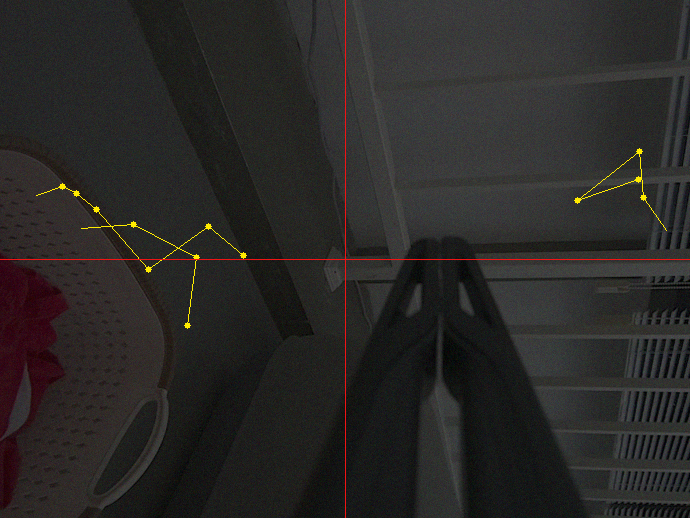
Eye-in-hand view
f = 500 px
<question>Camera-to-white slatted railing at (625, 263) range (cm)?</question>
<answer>87.6</answer>
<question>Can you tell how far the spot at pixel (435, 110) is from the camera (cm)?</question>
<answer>100.7</answer>
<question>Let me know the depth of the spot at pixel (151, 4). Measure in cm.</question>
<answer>63.1</answer>
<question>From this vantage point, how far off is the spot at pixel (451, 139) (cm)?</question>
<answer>104.4</answer>
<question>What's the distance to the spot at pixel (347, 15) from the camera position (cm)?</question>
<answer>70.3</answer>
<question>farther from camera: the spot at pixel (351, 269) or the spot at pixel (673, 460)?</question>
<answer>spot at pixel (673, 460)</answer>
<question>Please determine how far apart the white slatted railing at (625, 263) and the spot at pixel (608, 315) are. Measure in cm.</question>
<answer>26.1</answer>
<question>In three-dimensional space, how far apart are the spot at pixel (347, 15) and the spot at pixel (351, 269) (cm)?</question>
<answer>51.2</answer>
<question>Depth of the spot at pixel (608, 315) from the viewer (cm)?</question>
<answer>108.9</answer>
